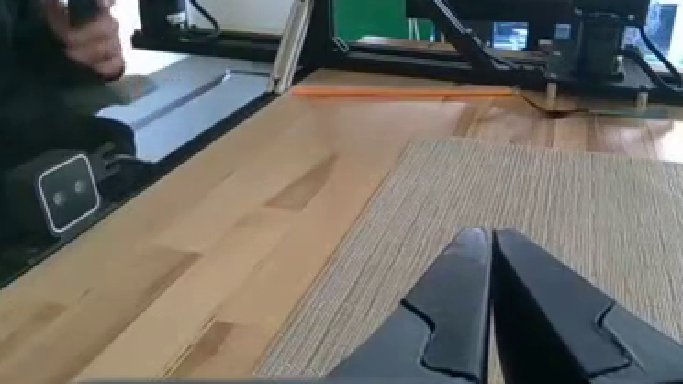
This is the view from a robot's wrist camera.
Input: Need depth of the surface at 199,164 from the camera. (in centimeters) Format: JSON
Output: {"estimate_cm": 54.8}
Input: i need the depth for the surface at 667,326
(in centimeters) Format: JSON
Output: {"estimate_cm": 32.8}
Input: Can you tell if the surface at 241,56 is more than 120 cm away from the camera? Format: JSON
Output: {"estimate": false}
